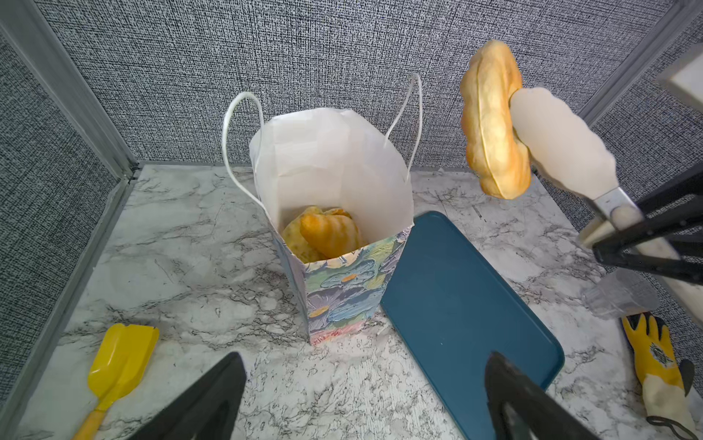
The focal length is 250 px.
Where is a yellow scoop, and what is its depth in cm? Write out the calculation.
Pixel: (128, 344)
Endpoints: (89, 373), (131, 390)
Span in the image = √((131 − 89)² + (390 − 373)²) = 45 px
Actual span ≈ 5.8 cm
Depth = focal length × actual span ÷ span in the image = 250 × 5.8 ÷ 45 = 32.2 cm
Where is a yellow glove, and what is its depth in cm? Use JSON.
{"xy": [650, 367], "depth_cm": 45.6}
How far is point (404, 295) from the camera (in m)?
0.482
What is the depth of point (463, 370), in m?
0.425
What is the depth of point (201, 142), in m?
0.589
